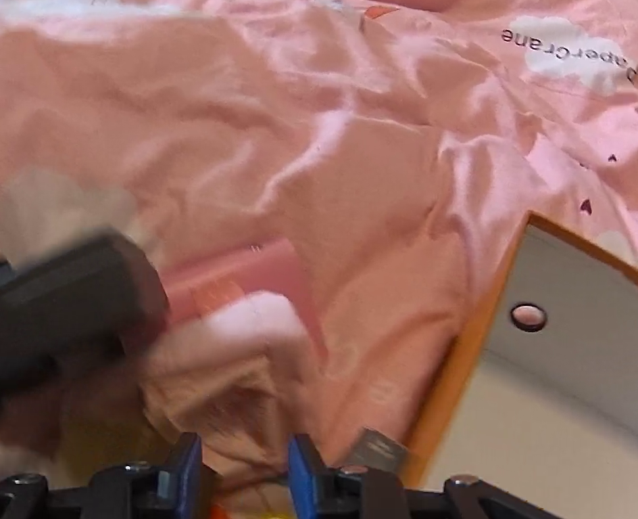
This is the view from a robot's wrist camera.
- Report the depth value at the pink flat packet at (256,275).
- roughly 0.268 meters
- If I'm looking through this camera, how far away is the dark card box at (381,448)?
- roughly 0.218 meters
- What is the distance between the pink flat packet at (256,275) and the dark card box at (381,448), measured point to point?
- roughly 0.110 meters
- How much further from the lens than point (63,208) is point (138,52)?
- roughly 0.061 meters
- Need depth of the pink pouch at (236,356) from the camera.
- roughly 0.208 meters
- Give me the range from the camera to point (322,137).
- roughly 0.320 meters
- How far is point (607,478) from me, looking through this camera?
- roughly 0.273 meters
